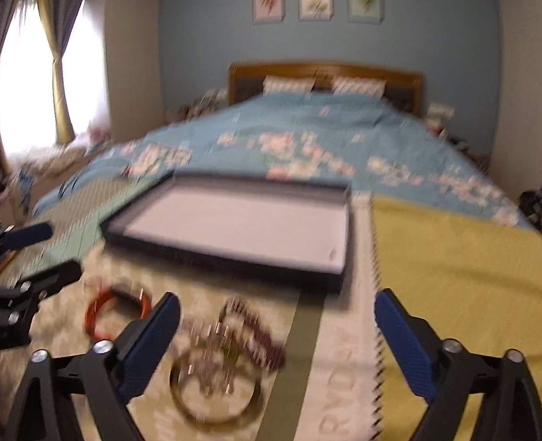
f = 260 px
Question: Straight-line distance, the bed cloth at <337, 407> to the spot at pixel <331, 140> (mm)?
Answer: 988 mm

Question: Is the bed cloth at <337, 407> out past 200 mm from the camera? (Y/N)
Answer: N

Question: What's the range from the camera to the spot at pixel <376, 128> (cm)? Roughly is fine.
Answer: 133 cm

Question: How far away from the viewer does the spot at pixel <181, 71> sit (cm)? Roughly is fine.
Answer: 242 cm

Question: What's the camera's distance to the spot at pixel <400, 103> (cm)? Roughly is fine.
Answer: 181 cm

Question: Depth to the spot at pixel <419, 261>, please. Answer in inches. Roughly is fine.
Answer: 10 in

